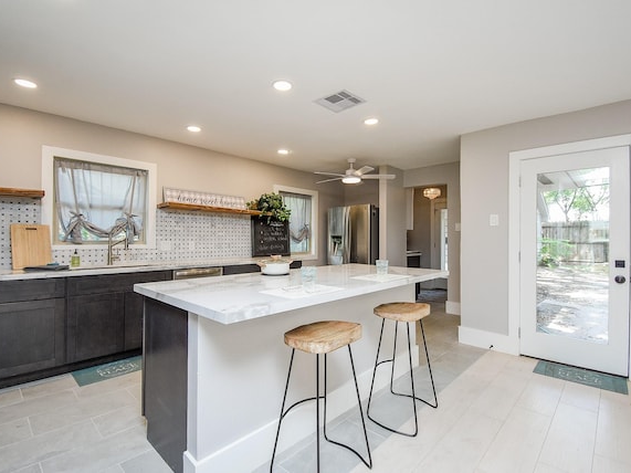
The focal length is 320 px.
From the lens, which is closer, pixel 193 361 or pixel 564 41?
pixel 193 361

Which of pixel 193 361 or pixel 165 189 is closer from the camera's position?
pixel 193 361

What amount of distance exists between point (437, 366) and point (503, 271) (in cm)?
132

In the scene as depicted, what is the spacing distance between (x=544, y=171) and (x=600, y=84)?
0.91 m

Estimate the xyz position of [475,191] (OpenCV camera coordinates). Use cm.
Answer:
(184, -52, 382)

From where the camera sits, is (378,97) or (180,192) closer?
(378,97)

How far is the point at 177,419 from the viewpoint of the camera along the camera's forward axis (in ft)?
5.40

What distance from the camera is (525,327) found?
3.49 m

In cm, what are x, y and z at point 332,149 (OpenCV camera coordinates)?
(22, -121, 450)

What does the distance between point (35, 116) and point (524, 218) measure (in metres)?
5.07

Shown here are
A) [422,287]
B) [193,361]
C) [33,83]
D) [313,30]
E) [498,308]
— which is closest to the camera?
[193,361]

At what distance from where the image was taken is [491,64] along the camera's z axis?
2.35 m

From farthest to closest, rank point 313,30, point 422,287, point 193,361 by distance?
1. point 422,287
2. point 313,30
3. point 193,361

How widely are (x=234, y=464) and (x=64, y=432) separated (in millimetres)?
1224

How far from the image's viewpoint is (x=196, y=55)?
2192mm

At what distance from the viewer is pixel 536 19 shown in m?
1.88

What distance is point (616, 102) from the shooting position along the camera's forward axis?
3022mm

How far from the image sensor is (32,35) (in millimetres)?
1927

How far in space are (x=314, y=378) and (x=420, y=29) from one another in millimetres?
2271

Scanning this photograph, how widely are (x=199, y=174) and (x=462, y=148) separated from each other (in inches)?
132

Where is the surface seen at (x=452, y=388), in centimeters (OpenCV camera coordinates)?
(112, 124, 270)

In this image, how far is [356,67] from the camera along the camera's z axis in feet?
7.79

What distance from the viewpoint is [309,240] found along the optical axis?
5989 mm
